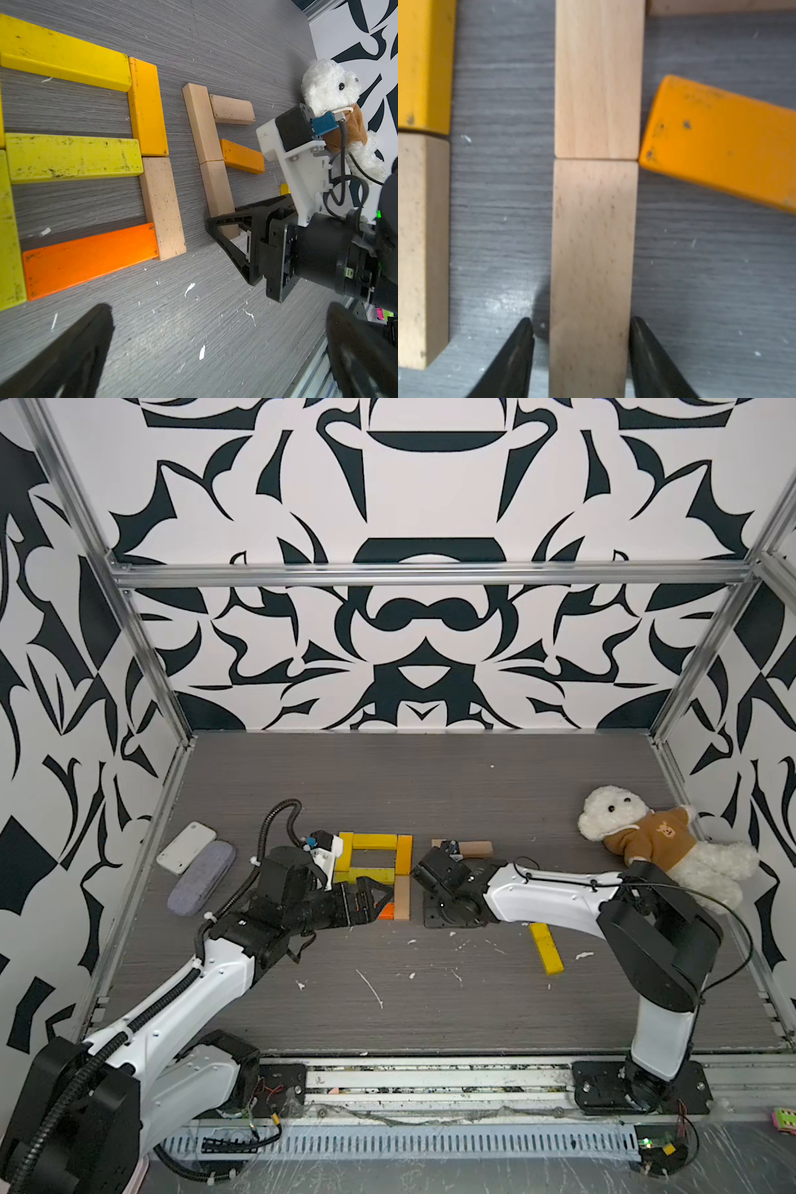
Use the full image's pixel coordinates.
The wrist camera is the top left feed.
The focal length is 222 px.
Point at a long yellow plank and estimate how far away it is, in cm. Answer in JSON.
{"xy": [62, 52], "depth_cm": 17.2}
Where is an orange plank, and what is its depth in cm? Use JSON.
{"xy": [90, 260], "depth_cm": 16.0}
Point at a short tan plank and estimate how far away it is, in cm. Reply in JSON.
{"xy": [232, 108], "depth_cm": 31.0}
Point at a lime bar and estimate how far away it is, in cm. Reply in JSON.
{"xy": [73, 157], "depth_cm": 16.5}
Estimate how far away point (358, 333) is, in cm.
7.5
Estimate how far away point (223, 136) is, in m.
0.310
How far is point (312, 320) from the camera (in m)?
0.376
